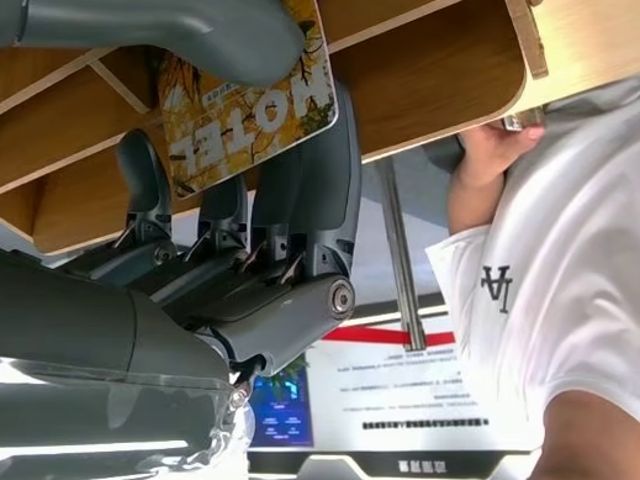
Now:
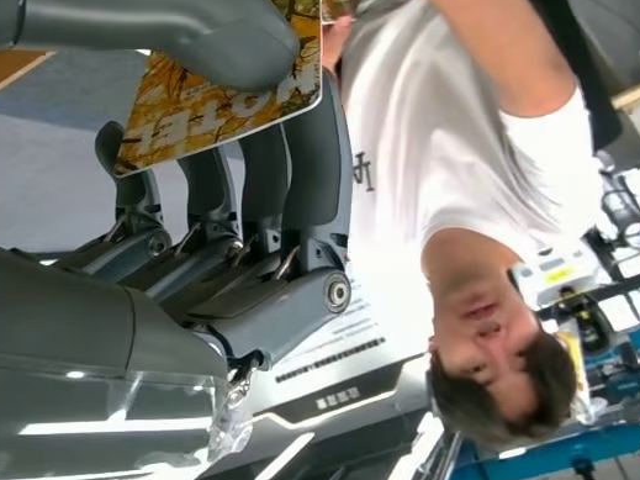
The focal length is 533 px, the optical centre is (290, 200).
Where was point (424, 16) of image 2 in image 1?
[626, 134]
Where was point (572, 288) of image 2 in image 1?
out of view
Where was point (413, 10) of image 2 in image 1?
[614, 123]
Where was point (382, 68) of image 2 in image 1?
[556, 181]
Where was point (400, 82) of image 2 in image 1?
[574, 203]
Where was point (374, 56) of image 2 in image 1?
[549, 165]
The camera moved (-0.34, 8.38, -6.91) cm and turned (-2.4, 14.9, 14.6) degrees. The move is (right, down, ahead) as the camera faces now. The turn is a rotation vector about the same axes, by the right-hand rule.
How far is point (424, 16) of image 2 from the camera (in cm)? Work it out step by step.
Match in image 1: (626, 134)
Lens distortion: small
Without the rotation = (626, 134) rotated by (2.4, -14.9, -14.6) degrees = (433, 62)
Disparity in y = 62 - 16 = 46 px
Pixels from centre = 62 - 200 = -138 px
Depth = (focal length * move down - pixels from centre * move ahead) / disparity = (533 * 8.38 - (-138) * (-6.91)) / 46 = (4466.54 - 953.58) / 46 = 3512.96 / 46 = 76.4 cm
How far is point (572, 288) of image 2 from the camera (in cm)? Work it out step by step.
Match in image 1: out of view, so can't triangulate
Depth by eye ≈ 180.8 cm
